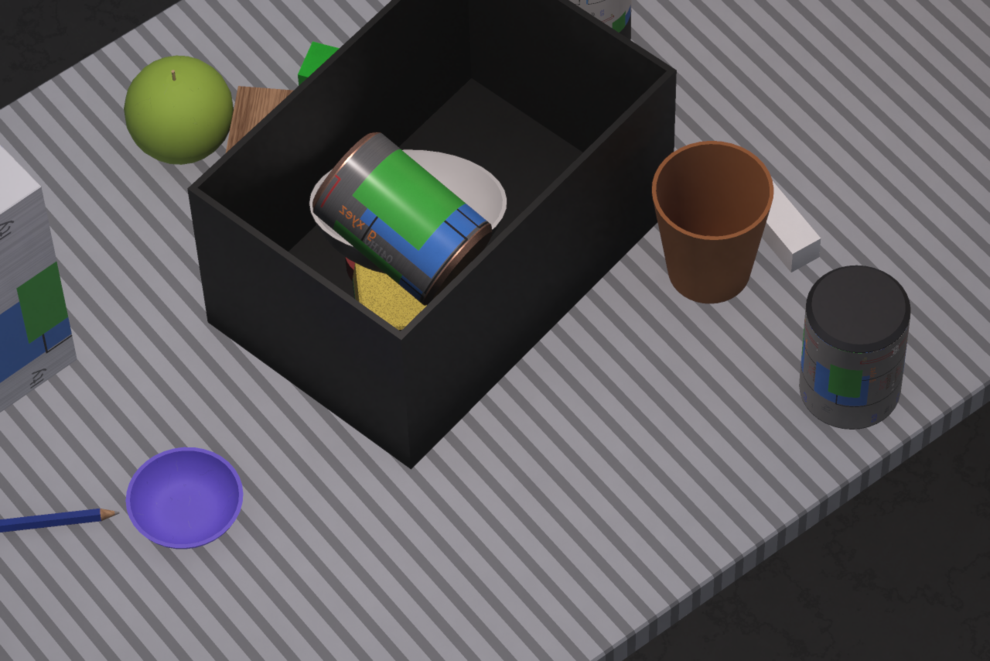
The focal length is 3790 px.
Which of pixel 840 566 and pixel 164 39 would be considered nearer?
pixel 164 39

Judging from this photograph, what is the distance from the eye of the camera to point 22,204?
8.548ft

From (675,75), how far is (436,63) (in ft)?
0.74

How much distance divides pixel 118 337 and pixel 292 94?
0.24 metres

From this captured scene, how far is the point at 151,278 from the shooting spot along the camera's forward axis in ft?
9.28

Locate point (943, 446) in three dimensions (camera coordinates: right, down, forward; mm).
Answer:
(422, 109, 3560)

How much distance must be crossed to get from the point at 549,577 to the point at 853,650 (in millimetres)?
823

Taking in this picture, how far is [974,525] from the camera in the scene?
3511 millimetres

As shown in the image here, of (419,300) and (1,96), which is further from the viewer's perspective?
(1,96)

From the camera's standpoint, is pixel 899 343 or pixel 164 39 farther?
pixel 164 39

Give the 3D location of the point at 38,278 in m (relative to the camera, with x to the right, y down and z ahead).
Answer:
(-0.323, -0.037, 2.680)

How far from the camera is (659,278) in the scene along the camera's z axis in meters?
2.82

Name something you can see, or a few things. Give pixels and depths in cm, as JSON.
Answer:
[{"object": "bowl", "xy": [184, 498], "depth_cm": 271.7}, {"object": "cup", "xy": [711, 217], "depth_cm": 281.9}]

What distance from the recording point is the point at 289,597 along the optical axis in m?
2.67

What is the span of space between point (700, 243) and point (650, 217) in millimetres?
117

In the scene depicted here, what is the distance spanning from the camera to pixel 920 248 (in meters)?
2.83

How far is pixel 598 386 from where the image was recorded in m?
2.77

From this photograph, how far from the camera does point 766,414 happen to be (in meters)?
2.75
